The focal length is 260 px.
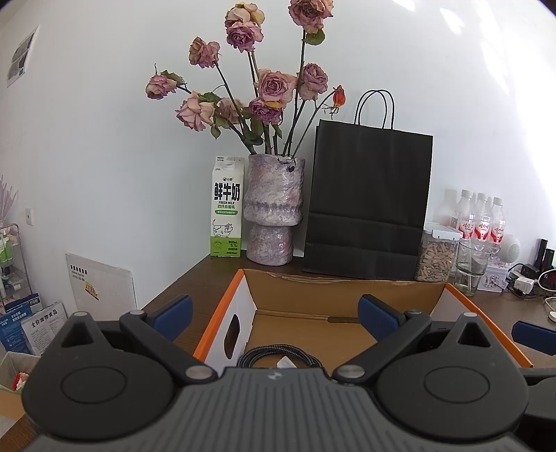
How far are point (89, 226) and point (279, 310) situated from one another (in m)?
0.846

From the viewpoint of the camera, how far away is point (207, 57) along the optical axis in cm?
41.7

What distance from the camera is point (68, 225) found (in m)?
0.829

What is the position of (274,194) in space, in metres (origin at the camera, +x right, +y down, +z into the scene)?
(-0.003, -0.079, 0.533)

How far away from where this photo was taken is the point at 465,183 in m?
0.556

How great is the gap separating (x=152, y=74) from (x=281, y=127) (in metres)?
0.483

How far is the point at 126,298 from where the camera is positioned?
835 millimetres

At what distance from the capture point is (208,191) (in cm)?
68.9

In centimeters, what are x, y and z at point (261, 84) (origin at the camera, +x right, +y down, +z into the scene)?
(-2.5, -26.0, 40.3)

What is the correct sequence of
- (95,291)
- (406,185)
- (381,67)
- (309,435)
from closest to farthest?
(309,435) → (406,185) → (381,67) → (95,291)

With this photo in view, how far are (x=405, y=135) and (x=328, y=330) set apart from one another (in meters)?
0.416

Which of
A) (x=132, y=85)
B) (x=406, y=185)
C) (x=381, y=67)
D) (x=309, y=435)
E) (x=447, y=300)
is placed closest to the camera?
(x=309, y=435)

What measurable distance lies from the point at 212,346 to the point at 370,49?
72.5 centimetres

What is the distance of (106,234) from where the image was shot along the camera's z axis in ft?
2.605

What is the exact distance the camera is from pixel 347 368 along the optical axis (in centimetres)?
6.1

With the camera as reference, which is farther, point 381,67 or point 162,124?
point 162,124

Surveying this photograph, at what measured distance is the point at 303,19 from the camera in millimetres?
303

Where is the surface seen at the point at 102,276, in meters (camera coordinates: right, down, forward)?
(-0.676, 0.171, 0.839)

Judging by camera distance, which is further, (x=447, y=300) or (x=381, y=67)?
(x=381, y=67)

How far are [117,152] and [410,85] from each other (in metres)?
0.899

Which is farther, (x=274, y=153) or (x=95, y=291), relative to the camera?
(x=95, y=291)

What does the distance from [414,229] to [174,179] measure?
638 millimetres

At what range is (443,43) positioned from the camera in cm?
46.9
